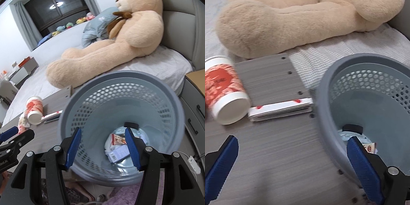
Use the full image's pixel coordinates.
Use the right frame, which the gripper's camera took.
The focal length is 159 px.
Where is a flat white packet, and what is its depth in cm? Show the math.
Position in the image: (282, 107)
Edges: (247, 115), (313, 104)
Apparent span = √((313 - 247)² + (115 - 104)²) = 67 px
Physical span ≈ 9.0 cm
Distance from the camera = focal length · physical span / apparent span = 159 · 9.0 / 67 = 21.4 cm
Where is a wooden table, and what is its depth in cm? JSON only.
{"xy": [266, 155], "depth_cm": 19.0}
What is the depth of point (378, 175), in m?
0.07
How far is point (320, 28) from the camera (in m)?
0.48
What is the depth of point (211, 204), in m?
0.14
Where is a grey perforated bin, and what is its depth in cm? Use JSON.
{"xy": [383, 87], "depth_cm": 33.2}
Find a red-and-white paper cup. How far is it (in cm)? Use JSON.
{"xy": [221, 90], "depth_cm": 18.3}
